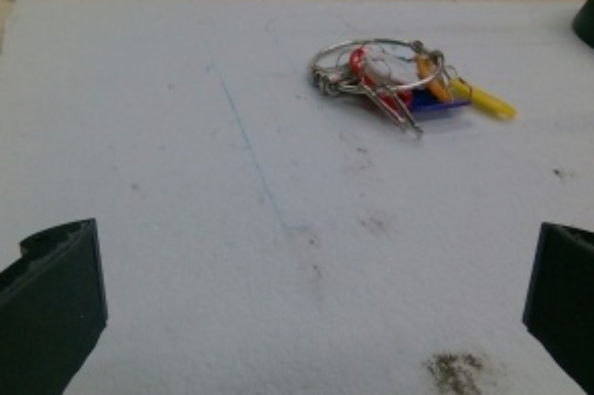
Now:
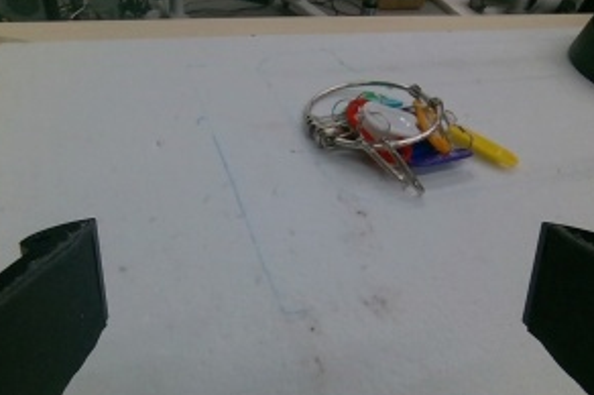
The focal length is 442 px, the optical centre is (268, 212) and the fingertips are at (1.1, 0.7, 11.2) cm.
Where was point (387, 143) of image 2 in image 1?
[388, 88]
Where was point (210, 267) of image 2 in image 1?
[217, 189]
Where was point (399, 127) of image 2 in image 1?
[400, 74]
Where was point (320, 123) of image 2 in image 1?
[324, 72]
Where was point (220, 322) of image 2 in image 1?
[225, 233]
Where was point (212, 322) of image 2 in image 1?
[217, 235]
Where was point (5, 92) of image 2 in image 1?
[25, 39]
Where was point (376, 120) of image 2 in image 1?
[378, 66]
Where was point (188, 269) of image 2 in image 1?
[195, 190]
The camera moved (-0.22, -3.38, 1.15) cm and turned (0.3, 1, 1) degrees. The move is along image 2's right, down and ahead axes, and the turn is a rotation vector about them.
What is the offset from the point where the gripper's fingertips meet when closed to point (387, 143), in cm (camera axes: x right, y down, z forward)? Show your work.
Match in image 1: (388, 88)
Lens distortion: small
With the camera's turn undone = (388, 88) rotated by (-0.3, -1, -1) degrees = (377, 89)
Parallax in y = 89 - 143 = -54 px
Pixels from centre = 89 - 212 = -123 px
Depth = (focal length · move down - pixels from centre · move ahead) / parallax = (442 · (-3.38) - (-123) · 1.15) / (-54) = (-1493.96 - (-141.45)) / (-54) = -1352.51 / (-54) = 25.0 cm
Right of the camera = (x - centre x) · depth / focal length = (387 - 268) · 25.0 / 442 = 6.7 cm
Down from the camera = (y - centre y) · depth / focal length = (143 - 212) · 25.0 / 442 = -3.9 cm
Offset = (right, down, depth) - fingertips = (6.7, -3.9, 25.0) - (1.1, 0.7, 11.2) = (5.6, -4.6, 13.8) cm
If I closed now, would that point be between the fingertips? no
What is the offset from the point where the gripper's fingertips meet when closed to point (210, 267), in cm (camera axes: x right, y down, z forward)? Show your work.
Match in image 1: (217, 189)
Lens distortion: small
With the camera's turn undone = (217, 189) rotated by (-0.3, -1, -1) degrees = (209, 192)
Parallax in y = 192 - 267 = -75 px
Pixels from centre = 192 - 212 = -20 px
Depth = (focal length · move down - pixels from centre · move ahead) / parallax = (442 · (-3.38) - (-20) · 1.15) / (-75) = (-1493.96 - (-23)) / (-75) = -1470.96 / (-75) = 19.6 cm
Right of the camera = (x - centre x) · depth / focal length = (210 - 268) · 19.6 / 442 = -2.6 cm
Down from the camera = (y - centre y) · depth / focal length = (267 - 212) · 19.6 / 442 = 2.4 cm
Offset = (right, down, depth) - fingertips = (-2.6, 2.4, 19.6) - (1.1, 0.7, 11.2) = (-3.7, 1.7, 8.4) cm
If I closed now, would that point be between the fingertips? no
